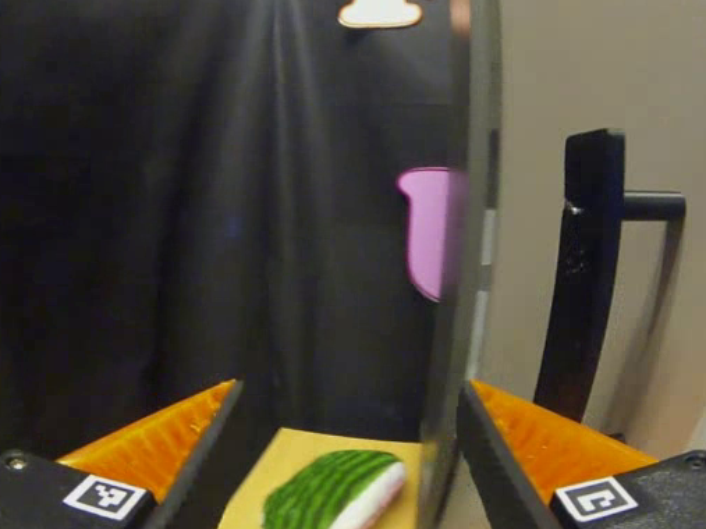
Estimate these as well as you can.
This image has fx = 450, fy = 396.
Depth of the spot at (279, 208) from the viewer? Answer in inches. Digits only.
34.2

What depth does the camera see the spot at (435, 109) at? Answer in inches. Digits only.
30.9

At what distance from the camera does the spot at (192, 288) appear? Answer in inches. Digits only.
27.3

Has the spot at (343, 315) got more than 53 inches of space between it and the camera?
No

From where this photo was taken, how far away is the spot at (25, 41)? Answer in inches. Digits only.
11.5

